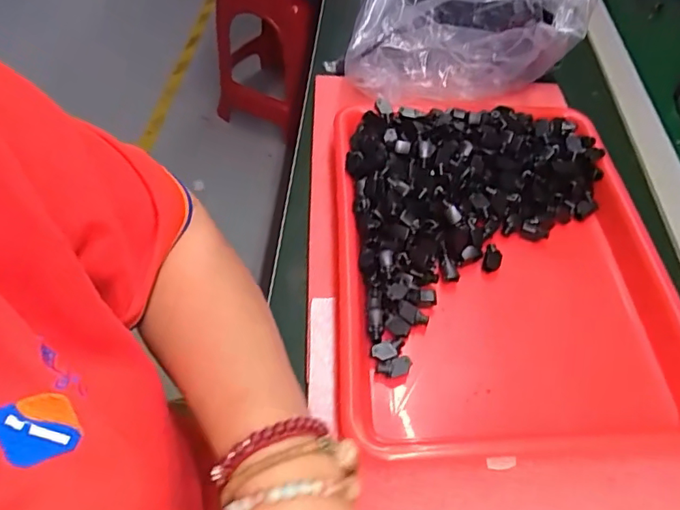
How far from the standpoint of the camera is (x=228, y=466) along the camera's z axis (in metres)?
0.24

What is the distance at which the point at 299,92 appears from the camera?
4.478 feet

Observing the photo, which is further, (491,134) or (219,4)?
(219,4)

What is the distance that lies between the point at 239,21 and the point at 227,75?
17.2cm

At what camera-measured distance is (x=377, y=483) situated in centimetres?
31.8

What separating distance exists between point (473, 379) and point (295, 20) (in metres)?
1.12

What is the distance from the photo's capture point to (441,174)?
43.1cm

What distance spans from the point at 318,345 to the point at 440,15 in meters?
0.38

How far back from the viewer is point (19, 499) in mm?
188

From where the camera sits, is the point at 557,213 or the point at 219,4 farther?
the point at 219,4

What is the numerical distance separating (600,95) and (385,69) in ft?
0.92

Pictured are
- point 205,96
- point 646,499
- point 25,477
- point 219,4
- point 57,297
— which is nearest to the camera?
point 25,477

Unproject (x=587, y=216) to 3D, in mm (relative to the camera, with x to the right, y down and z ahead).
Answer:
(219, -34, 445)

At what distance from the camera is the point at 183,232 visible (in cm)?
31.8

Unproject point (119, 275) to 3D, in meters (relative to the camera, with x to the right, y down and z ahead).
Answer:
(-0.105, 0.010, 0.258)

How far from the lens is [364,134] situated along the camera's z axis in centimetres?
47.8

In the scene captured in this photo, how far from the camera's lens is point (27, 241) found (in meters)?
0.21

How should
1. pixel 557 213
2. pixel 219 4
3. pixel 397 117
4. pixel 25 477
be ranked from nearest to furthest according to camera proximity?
1. pixel 25 477
2. pixel 557 213
3. pixel 397 117
4. pixel 219 4

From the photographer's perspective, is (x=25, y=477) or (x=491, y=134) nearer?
(x=25, y=477)

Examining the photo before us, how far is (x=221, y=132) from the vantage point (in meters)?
1.65

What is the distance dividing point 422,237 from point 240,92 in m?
1.23

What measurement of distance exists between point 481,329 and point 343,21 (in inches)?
34.37

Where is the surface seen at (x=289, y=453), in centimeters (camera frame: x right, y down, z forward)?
(-2.2, 9.1, 24.2)
